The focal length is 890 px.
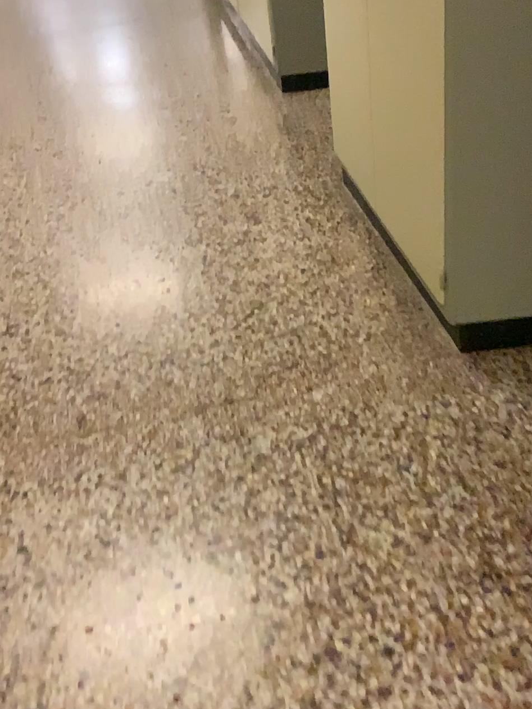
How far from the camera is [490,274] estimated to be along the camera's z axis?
2230mm

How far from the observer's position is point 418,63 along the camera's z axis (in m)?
2.18

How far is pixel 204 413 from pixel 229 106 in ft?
8.18

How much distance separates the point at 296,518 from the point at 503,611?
48 cm

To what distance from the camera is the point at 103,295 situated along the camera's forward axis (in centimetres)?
291

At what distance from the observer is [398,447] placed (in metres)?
2.12

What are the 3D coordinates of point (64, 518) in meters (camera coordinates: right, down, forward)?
(-0.45, 0.37, 2.06)

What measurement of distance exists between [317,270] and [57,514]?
1.21m

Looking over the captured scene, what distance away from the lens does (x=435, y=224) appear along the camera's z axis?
2241 mm

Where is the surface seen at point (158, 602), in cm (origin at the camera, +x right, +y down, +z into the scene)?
(-21, 49, 182)

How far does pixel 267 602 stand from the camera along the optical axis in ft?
5.84

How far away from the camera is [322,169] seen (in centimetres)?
360

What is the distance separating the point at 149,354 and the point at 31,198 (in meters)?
1.43

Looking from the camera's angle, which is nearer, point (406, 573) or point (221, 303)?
point (406, 573)

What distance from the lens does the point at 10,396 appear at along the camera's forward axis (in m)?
2.49

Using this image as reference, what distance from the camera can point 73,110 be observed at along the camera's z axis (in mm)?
4648

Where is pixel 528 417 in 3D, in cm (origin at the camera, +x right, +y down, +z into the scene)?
(63, 15, 215)

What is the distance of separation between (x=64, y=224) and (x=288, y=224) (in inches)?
34.8

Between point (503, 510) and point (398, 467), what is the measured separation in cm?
26
